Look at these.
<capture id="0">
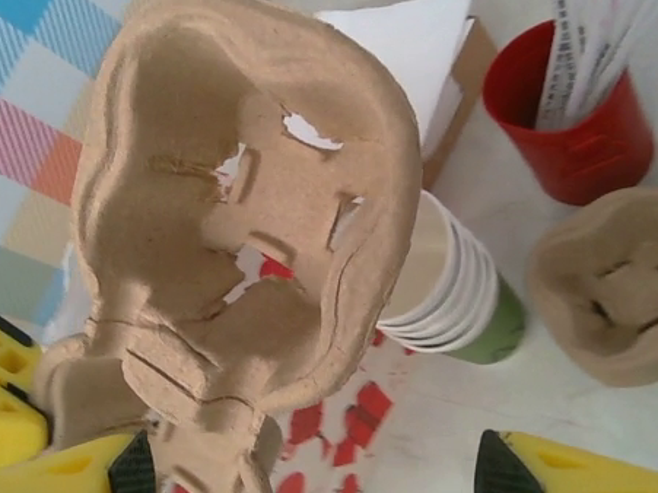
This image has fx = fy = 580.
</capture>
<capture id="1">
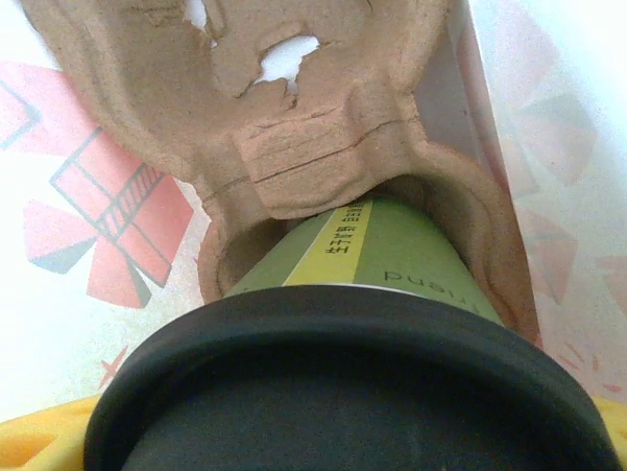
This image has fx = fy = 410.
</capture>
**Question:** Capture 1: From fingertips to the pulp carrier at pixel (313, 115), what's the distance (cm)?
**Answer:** 9.3 cm

